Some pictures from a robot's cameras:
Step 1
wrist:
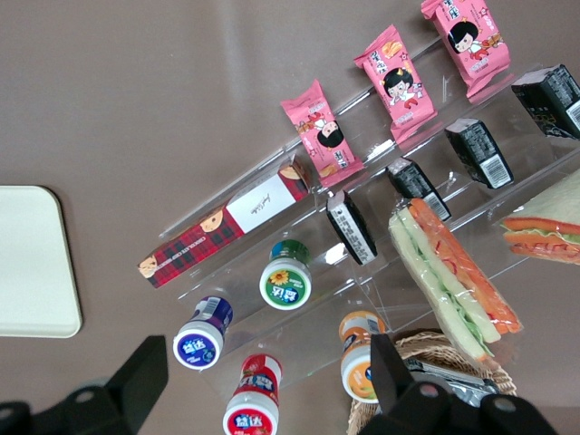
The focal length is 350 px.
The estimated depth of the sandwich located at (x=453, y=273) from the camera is 12in.
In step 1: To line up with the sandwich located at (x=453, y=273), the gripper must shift right.
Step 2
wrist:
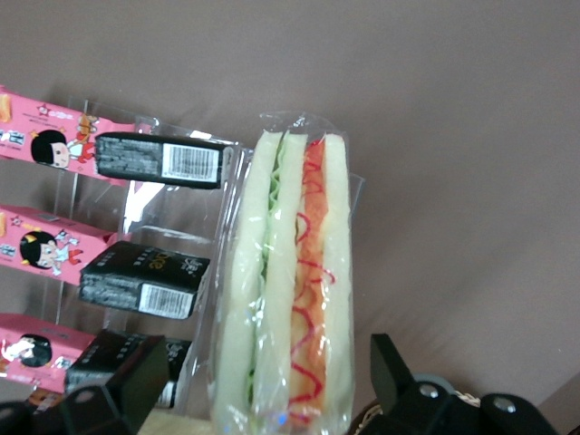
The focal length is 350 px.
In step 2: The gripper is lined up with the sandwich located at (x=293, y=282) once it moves 0in to the right and 1in up.
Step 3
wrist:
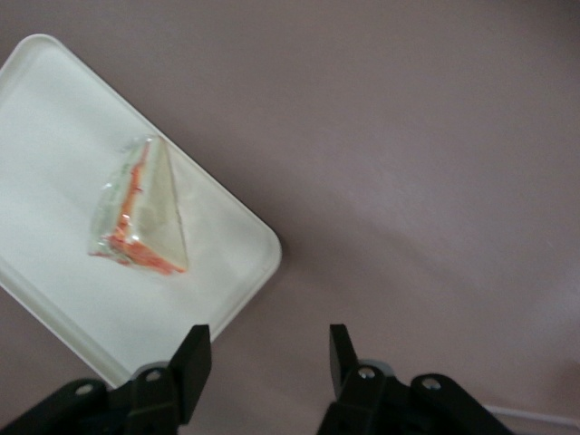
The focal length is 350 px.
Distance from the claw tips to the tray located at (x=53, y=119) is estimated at 16in.
